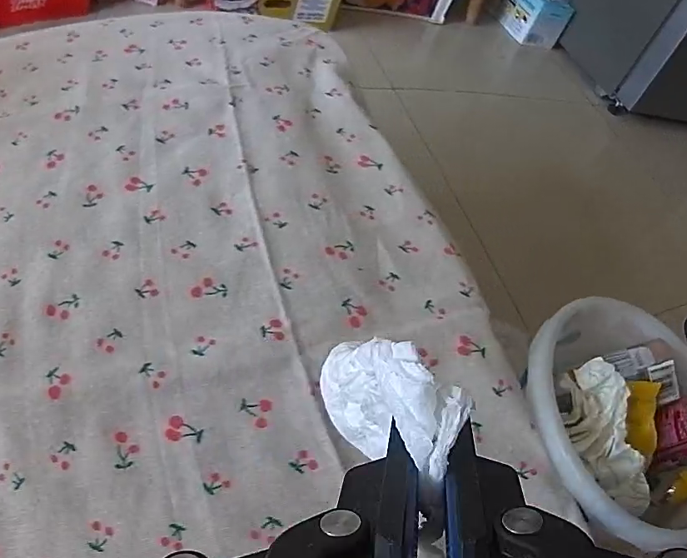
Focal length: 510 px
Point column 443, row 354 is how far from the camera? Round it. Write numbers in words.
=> twenty-six centimetres
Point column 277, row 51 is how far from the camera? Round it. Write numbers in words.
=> thirty-eight centimetres
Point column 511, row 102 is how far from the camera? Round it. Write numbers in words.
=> one hundred two centimetres
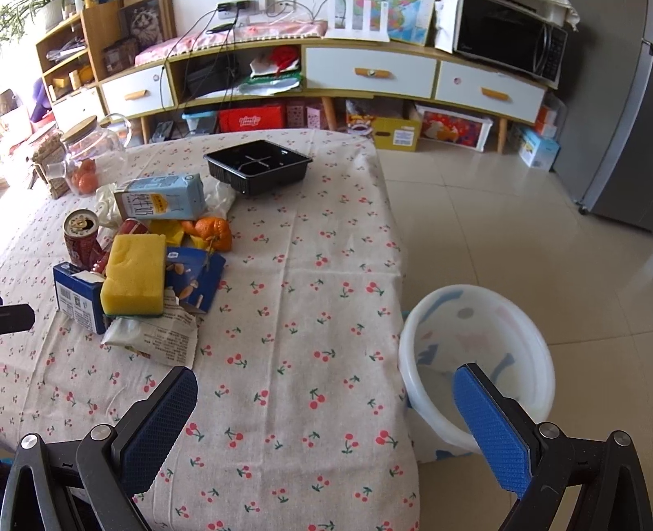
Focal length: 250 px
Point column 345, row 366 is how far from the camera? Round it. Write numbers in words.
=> twenty-four centimetres
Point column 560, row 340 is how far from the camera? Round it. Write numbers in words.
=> fifty-one centimetres
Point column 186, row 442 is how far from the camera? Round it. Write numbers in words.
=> nineteen centimetres
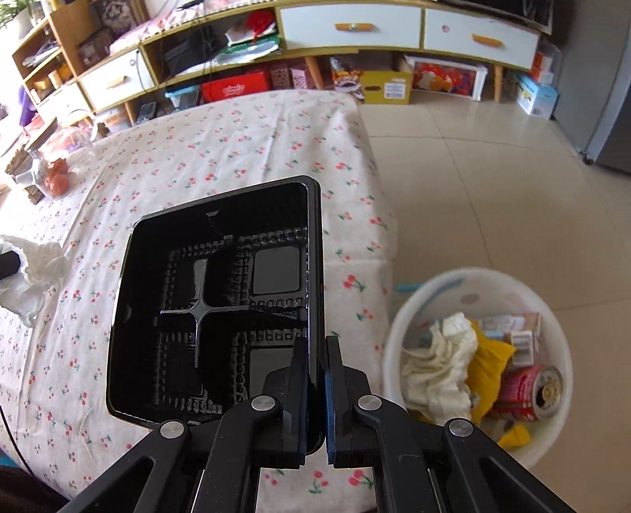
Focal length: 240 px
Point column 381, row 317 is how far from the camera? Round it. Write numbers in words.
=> nineteen centimetres
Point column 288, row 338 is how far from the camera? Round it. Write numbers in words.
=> thirteen centimetres
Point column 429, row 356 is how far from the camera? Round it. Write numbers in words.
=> eighteen centimetres
